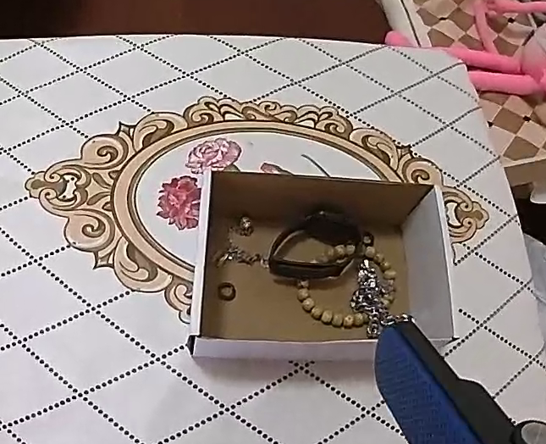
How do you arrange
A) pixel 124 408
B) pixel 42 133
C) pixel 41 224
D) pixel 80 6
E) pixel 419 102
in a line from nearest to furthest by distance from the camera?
pixel 124 408 → pixel 41 224 → pixel 42 133 → pixel 419 102 → pixel 80 6

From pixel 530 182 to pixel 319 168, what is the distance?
1.689 ft

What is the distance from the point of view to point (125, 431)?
33.8 centimetres

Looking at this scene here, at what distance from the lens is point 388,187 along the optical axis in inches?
15.10

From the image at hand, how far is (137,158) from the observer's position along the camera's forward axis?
435mm

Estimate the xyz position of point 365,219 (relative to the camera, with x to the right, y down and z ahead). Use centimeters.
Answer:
(7.6, -0.2, 42.2)

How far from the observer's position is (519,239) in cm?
45.9

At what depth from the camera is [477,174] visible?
0.484 metres

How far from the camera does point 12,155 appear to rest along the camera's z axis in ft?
1.368

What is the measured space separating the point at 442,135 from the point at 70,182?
1.170 feet

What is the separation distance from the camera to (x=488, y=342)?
0.411m

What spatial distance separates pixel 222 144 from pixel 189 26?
781mm

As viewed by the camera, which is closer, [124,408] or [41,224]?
[124,408]

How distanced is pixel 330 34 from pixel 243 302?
944 mm

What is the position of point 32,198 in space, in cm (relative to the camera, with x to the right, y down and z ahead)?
(-20.1, -1.8, 40.3)

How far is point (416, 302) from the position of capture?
1.311 feet

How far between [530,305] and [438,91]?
23.9cm

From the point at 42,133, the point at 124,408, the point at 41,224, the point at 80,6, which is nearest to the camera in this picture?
the point at 124,408

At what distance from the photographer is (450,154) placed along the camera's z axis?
49.0 centimetres

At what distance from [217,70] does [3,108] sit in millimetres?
212

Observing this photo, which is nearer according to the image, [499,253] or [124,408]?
[124,408]

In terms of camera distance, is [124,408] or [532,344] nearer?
[124,408]

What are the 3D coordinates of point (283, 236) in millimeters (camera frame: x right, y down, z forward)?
(8, 11, 397)
